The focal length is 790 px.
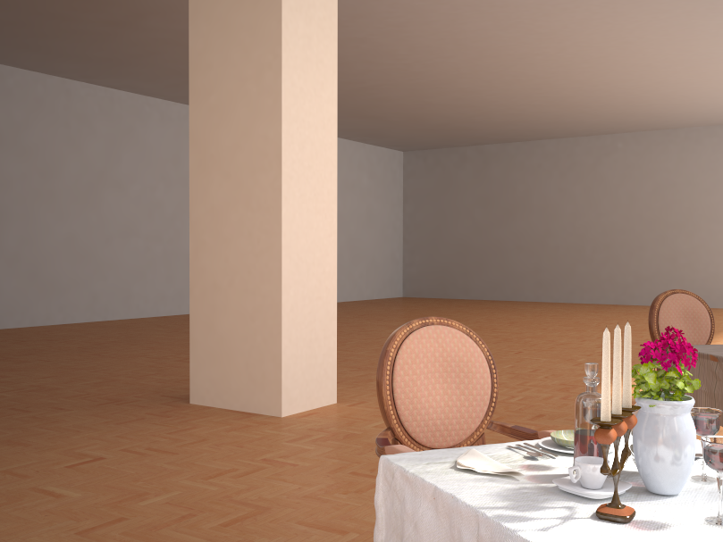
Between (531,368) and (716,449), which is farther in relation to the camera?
(531,368)

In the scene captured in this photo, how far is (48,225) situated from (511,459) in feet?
39.9

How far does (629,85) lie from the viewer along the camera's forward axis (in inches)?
528

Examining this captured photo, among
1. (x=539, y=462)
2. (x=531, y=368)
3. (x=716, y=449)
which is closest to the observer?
(x=716, y=449)

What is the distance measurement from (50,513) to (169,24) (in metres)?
7.74

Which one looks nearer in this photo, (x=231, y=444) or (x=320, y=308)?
(x=231, y=444)

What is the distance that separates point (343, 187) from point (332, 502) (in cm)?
1618

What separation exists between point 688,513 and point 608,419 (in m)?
0.26

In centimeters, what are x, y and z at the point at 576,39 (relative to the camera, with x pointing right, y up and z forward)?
(286, 307, 1060)

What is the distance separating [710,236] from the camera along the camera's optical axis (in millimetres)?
17560

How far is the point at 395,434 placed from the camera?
7.41 ft

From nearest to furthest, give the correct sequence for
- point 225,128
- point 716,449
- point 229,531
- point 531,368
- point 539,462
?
point 716,449, point 539,462, point 229,531, point 225,128, point 531,368

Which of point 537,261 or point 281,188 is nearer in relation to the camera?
point 281,188

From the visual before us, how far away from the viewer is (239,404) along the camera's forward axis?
567 centimetres

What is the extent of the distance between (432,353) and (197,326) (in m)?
3.85

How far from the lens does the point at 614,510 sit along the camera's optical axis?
130 centimetres

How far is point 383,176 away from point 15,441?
16.9 meters

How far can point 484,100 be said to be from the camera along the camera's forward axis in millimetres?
14675

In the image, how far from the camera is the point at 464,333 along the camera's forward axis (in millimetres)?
2391

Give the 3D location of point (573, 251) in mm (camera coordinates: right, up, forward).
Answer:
(5116, 475, 19248)

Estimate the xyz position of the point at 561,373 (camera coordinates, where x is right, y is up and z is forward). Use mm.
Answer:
(1907, -980, 7582)

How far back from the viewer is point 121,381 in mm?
6967

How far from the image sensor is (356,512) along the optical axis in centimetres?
344
